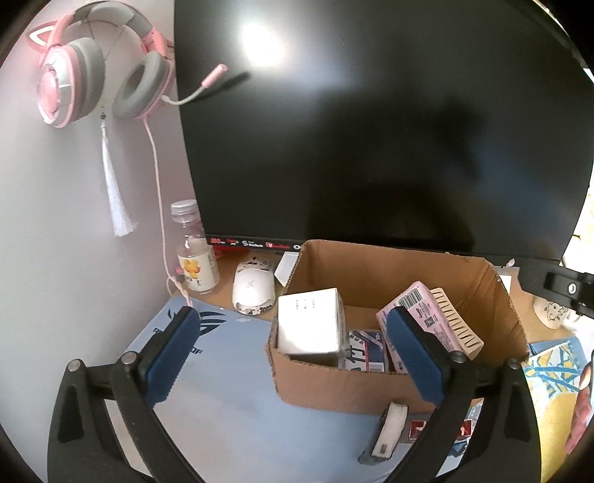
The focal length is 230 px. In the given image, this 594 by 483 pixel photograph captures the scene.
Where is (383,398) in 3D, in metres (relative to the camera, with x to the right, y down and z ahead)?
(0.069, 0.120, 0.138)

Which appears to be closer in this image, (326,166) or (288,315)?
(288,315)

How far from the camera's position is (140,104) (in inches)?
7.29

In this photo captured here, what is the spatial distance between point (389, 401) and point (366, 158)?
8.51 inches

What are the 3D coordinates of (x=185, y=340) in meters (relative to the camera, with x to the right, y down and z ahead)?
(-0.046, 0.041, 0.084)

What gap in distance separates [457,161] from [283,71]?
188mm

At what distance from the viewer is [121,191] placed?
231mm

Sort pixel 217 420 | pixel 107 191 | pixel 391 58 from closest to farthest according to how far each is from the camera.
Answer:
pixel 391 58 < pixel 217 420 < pixel 107 191

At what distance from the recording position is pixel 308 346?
0.147 meters

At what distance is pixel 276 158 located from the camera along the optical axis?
215mm

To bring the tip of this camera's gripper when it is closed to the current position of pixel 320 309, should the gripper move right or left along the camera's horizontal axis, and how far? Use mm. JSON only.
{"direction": "right", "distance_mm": 19}

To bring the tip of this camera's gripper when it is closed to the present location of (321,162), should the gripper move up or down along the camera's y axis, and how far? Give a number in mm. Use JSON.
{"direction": "up", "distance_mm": 113}

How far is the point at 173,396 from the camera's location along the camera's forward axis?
0.186 m

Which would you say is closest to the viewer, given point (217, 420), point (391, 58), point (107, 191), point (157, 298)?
point (391, 58)

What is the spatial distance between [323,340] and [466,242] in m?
0.217

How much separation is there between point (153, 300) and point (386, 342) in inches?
13.32

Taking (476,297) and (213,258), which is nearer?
(476,297)

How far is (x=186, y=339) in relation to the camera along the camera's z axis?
85 millimetres

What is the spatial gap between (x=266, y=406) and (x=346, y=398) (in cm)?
9.0

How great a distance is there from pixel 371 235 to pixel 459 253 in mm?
125

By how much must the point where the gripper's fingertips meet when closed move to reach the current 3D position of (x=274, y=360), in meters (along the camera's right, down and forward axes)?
(-0.014, 0.047, 0.015)

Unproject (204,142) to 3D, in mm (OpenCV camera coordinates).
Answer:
(-96, -109, 215)

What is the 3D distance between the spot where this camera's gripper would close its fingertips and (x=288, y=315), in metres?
0.039

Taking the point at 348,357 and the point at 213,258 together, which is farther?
the point at 213,258

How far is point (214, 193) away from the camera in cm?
25.0

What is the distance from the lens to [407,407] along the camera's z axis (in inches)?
4.92

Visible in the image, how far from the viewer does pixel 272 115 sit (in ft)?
0.624
